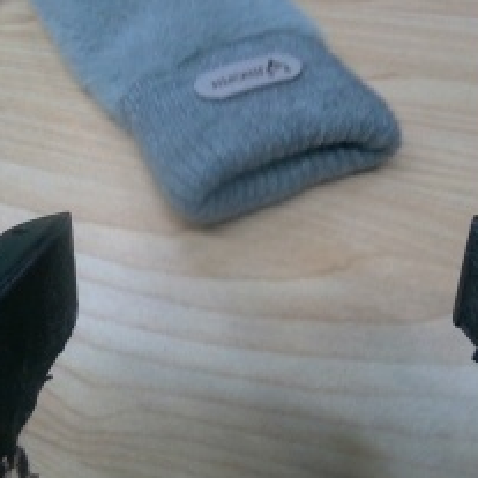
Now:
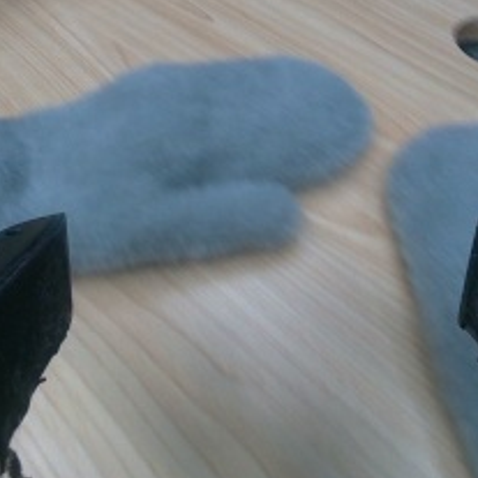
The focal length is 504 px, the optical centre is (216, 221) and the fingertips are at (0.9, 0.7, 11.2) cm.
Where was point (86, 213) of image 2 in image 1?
out of view
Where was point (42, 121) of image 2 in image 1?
out of view
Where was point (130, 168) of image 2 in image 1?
out of view
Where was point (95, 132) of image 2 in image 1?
out of view
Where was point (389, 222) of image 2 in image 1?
[33, 11]
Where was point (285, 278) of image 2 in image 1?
out of view
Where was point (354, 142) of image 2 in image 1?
out of view
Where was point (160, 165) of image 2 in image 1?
out of view
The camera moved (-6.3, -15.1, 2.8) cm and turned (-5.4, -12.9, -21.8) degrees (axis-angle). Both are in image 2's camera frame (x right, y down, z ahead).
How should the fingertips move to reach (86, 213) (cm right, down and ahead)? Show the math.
In image 1: out of view, so can't triangulate
Depth by eye ~ 20.4 cm
Right of the camera = (x - centre x) * depth / focal length = (86 - 216) * 20.4 / 504 = -5.3 cm
Down from the camera = (y - centre y) * depth / focal length = (213 - 221) * 20.4 / 504 = -0.3 cm
From the fingertips = (right, down, depth) - fingertips = (-5.3, -0.3, 20.4) - (0.9, 0.7, 11.2) = (-6.2, -1.0, 9.2) cm
Between the fingers? no
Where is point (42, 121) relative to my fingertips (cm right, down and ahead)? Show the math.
In image 1: out of view, so can't triangulate
Depth by eye ~ 23.0 cm
Right of the camera = (x - centre x) * depth / focal length = (42 - 216) * 23.0 / 504 = -7.9 cm
Down from the camera = (y - centre y) * depth / focal length = (121 - 221) * 23.0 / 504 = -4.6 cm
From the fingertips = (right, down, depth) - fingertips = (-7.9, -4.6, 23.0) - (0.9, 0.7, 11.2) = (-8.8, -5.3, 11.8) cm
Between the fingers? no
